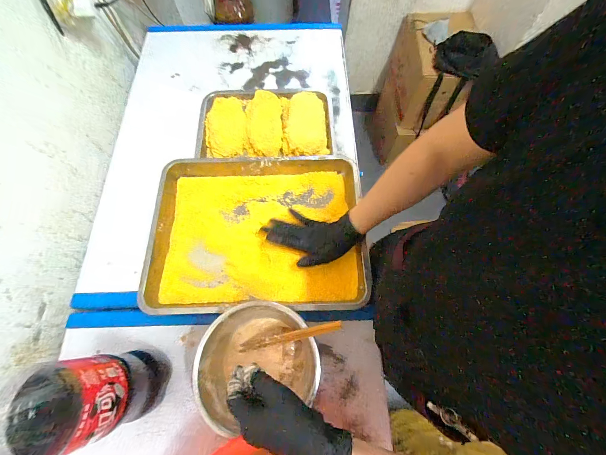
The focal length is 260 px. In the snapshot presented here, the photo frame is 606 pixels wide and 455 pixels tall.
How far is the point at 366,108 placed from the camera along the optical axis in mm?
1749

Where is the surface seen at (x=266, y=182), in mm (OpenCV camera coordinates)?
(-87, -109, 633)

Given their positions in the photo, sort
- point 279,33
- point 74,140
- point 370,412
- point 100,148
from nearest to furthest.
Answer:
point 370,412 → point 74,140 → point 100,148 → point 279,33

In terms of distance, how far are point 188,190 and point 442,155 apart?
53.3cm

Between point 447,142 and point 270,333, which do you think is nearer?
point 447,142

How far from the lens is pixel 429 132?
0.39 meters

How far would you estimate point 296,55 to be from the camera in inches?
32.54

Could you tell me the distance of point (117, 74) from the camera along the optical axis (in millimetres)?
831

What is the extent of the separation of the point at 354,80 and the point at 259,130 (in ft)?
4.35

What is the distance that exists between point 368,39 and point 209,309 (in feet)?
5.50

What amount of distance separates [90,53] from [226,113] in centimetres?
41.6

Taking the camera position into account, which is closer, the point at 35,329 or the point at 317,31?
the point at 35,329

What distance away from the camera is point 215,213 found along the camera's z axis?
609 mm

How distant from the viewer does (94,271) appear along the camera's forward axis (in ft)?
1.87

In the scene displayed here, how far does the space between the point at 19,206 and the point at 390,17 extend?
5.600 feet

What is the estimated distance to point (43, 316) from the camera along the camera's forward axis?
54.8 centimetres

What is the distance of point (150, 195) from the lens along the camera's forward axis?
0.71 m

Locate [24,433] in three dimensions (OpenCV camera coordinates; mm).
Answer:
(-268, 197, 252)

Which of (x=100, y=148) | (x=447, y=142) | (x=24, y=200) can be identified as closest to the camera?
(x=447, y=142)

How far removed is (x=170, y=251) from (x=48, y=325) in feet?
0.96

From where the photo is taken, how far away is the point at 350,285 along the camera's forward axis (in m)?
0.52

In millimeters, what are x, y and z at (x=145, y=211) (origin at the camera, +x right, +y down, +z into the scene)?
(-399, -41, 662)

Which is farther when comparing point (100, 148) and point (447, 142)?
point (100, 148)
